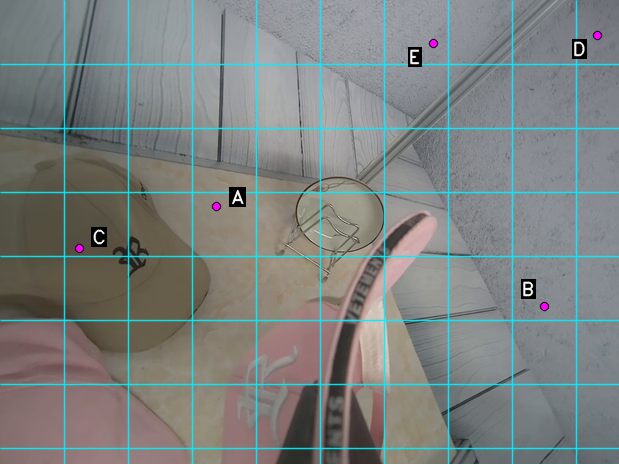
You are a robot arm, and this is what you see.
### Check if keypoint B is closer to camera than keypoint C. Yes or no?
No

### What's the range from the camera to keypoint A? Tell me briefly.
I'd say 49.9 cm.

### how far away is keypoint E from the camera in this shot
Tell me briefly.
Looks like 50.7 cm.

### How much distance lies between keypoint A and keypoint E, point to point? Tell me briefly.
~50.8 cm

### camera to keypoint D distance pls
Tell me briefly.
About 45.8 cm.

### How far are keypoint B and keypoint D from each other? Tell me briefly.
~47.0 cm

